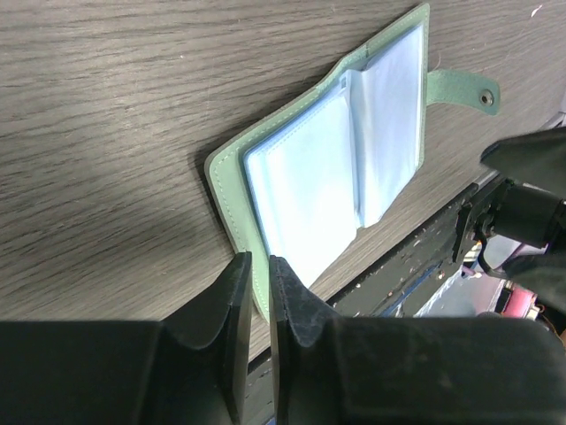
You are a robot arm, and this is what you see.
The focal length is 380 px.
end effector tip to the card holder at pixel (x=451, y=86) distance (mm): 172
